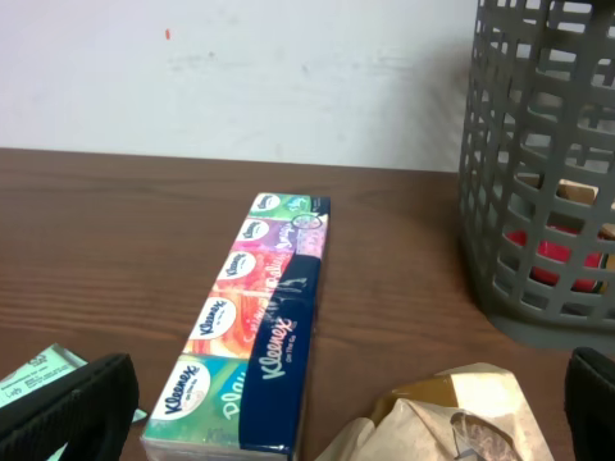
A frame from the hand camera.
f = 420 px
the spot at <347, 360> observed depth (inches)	12.1
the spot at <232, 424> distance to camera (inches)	8.2
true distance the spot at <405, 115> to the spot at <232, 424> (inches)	18.7
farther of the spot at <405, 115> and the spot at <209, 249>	spot at <405, 115>
